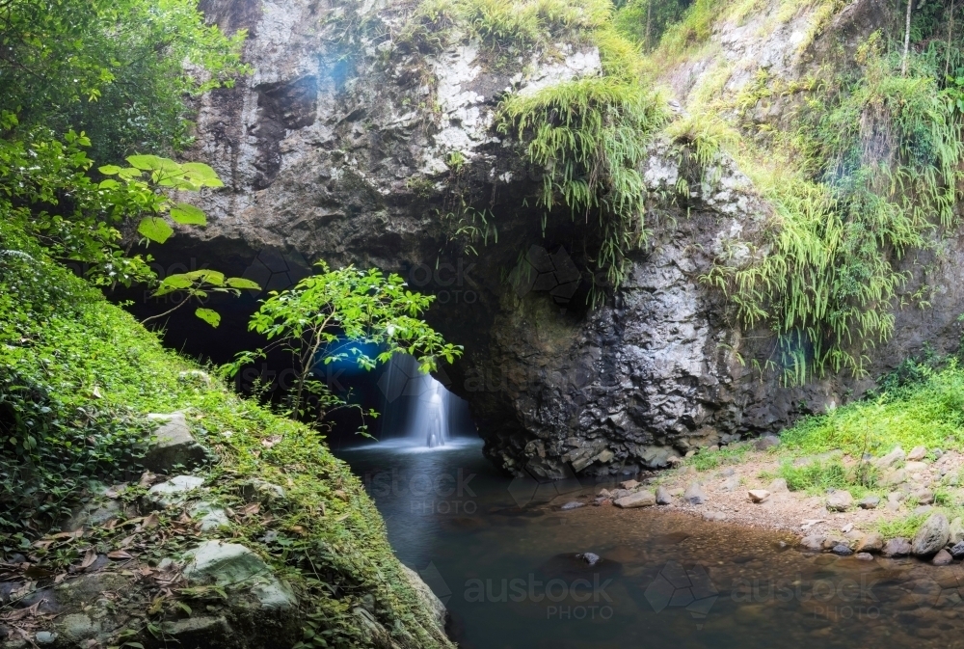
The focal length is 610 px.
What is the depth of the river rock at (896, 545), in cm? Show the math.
Edges: (882, 549), (911, 548)
Real span: about 27.4 cm
Span in the image = sqrt((911 - 882)^2 + (549 - 548)^2) = 29 px
Distance = focal length * real span / span in the image = 610 * 27.4 / 29 = 576.3 cm
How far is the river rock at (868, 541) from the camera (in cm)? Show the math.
Edges: (854, 546), (883, 541)
Real span: about 28.4 cm
Span in the image = sqrt((883 - 854)^2 + (546 - 541)^2) = 29 px
Distance = focal length * real span / span in the image = 610 * 28.4 / 29 = 597.4 cm
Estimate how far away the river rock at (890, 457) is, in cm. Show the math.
Edges: (878, 468), (904, 451)
Real span: about 36.1 cm
Span in the image = sqrt((904 - 878)^2 + (468 - 451)^2) = 31 px
Distance = focal length * real span / span in the image = 610 * 36.1 / 31 = 710.4 cm
